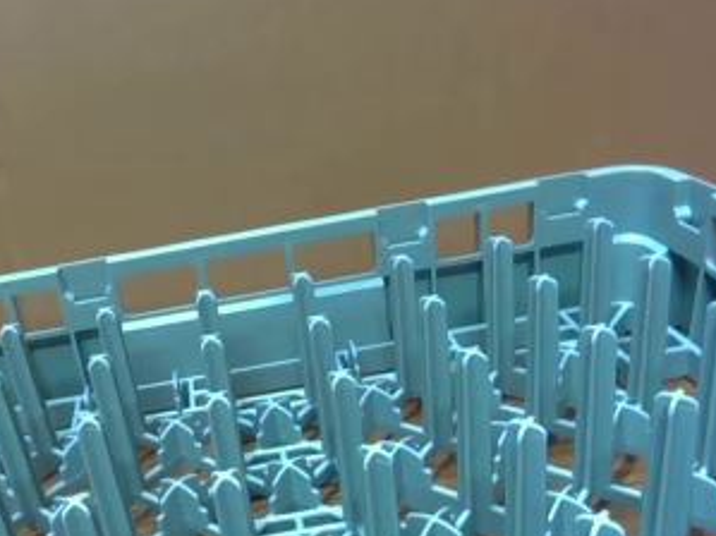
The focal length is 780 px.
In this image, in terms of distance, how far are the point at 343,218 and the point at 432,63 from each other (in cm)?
19.0

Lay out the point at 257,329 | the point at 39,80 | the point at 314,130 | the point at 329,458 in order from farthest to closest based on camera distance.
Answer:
the point at 314,130 → the point at 39,80 → the point at 257,329 → the point at 329,458

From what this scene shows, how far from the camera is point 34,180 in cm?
55.6

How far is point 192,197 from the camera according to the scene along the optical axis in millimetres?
587

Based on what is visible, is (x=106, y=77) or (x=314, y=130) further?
(x=314, y=130)

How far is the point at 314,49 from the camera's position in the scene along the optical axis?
569 millimetres

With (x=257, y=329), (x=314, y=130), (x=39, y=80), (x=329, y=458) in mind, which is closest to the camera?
(x=329, y=458)

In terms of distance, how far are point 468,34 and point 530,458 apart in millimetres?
373

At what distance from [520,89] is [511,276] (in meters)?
0.19

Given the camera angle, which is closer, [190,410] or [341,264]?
[190,410]

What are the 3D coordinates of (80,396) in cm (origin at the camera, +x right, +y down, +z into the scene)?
(-17.1, 7.9, 45.5)

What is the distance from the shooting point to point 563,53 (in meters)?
0.61

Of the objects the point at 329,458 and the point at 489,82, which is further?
the point at 489,82

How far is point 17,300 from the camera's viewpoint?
0.45 m

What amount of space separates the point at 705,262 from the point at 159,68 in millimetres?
362

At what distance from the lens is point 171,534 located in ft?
1.20

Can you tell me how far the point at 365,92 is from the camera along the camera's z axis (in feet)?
1.93

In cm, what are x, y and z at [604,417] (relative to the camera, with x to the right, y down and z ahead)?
(10.8, 6.8, 37.2)

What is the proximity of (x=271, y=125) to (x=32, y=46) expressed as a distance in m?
0.18

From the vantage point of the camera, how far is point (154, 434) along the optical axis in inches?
17.86

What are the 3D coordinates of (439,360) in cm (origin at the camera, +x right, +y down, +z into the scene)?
(4.1, 4.9, 42.3)

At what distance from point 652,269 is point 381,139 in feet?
0.77

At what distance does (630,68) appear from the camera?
24.61 inches
